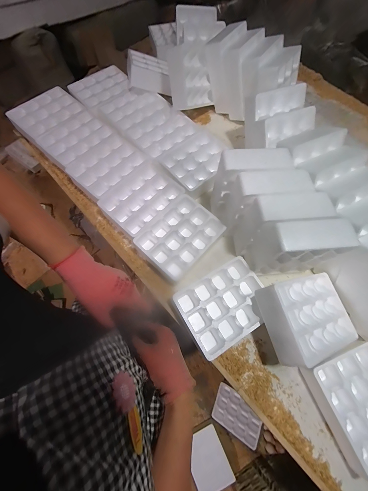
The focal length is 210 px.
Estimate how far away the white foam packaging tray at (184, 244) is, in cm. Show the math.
Edge pixels: (205, 208), (151, 264)
True span ≈ 25.0 cm
Span in the image = √((205 − 151)² + (264 − 208)²) = 78 px
Depth = focal length × true span ÷ span in the image = 210 × 25.0 ÷ 78 = 67.3 cm
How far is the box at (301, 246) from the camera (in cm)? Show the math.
Edge pixels: (245, 252), (359, 243)
True span ≈ 31.0 cm
Span in the image = √((359 − 245)² + (252 − 243)²) = 114 px
Depth = focal length × true span ÷ span in the image = 210 × 31.0 ÷ 114 = 57.1 cm
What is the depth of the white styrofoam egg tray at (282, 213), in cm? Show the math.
Edge pixels: (232, 237), (329, 198)
True span ≈ 29.8 cm
Span in the image = √((329 − 232)² + (237 − 198)²) = 105 px
Depth = focal length × true span ÷ span in the image = 210 × 29.8 ÷ 105 = 59.6 cm
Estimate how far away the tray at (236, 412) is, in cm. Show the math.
Edge pixels: (222, 382), (255, 450)
True span ≈ 39.7 cm
Span in the image = √((255 − 222)² + (450 − 382)²) = 76 px
Depth = focal length × true span ÷ span in the image = 210 × 39.7 ÷ 76 = 109.7 cm
